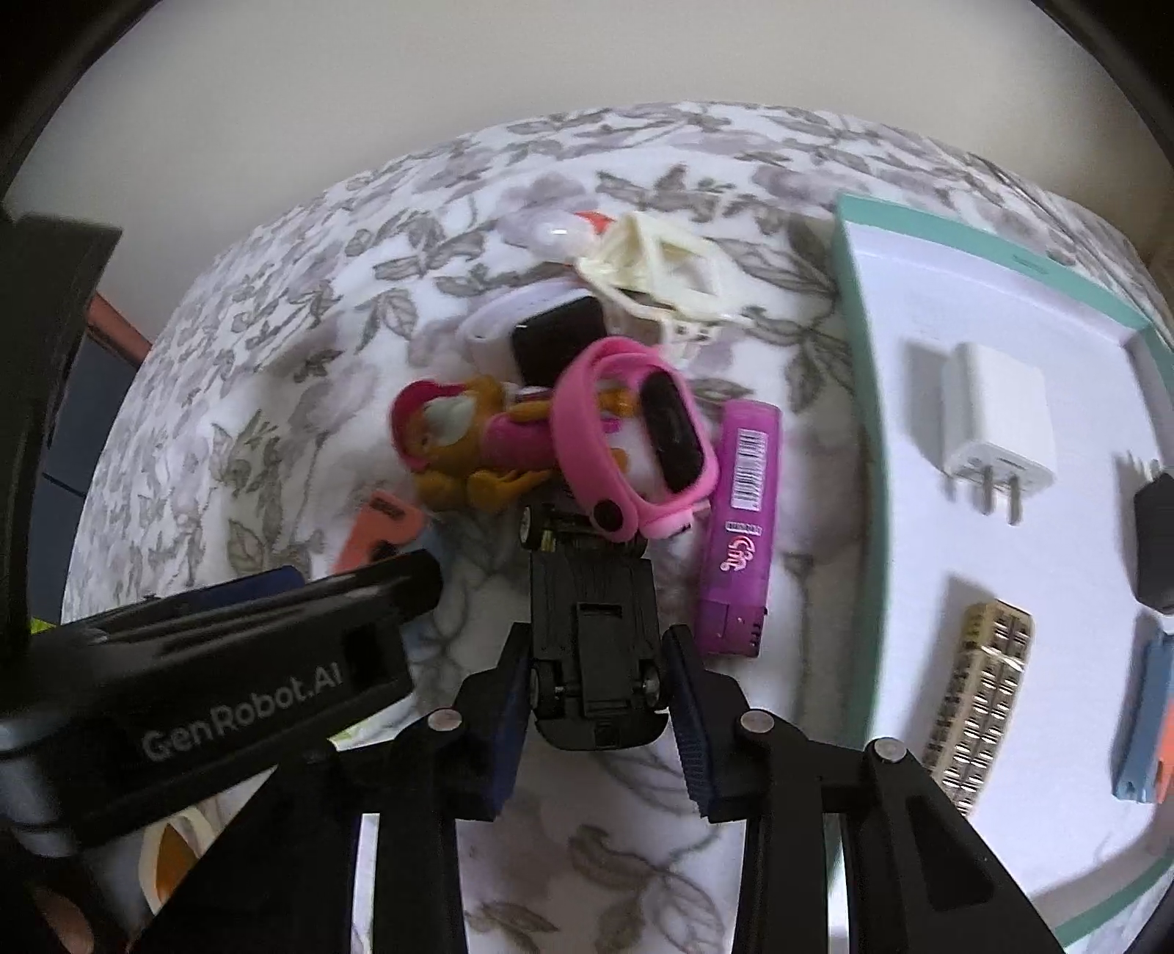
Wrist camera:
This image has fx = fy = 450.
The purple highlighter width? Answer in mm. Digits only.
20
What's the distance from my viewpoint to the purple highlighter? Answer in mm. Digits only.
125
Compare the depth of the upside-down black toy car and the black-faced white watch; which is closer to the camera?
upside-down black toy car
